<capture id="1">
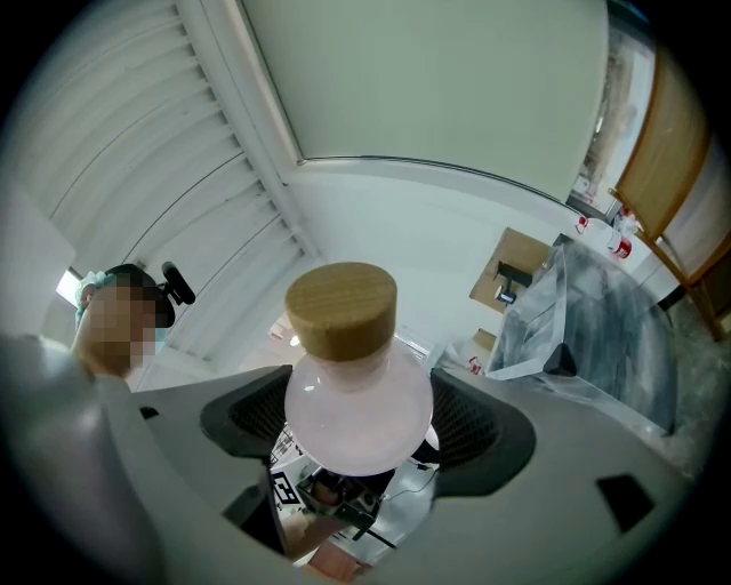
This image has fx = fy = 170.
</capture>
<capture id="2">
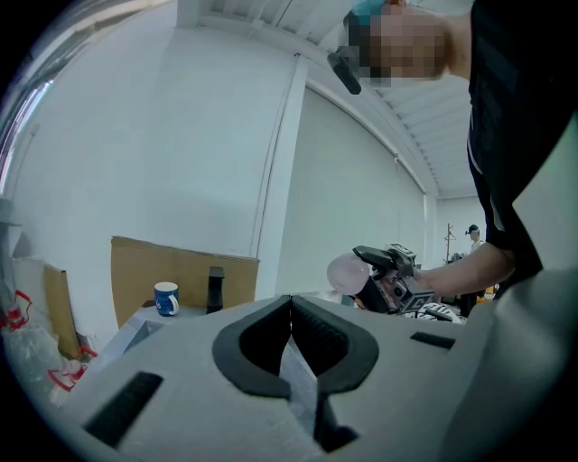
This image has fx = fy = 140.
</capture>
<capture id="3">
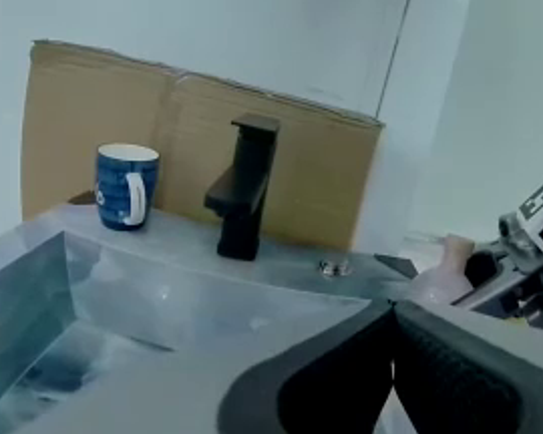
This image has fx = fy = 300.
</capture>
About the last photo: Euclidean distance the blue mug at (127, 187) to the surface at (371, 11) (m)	0.41
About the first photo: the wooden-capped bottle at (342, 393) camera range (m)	0.06
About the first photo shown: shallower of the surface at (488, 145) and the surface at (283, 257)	surface at (488, 145)
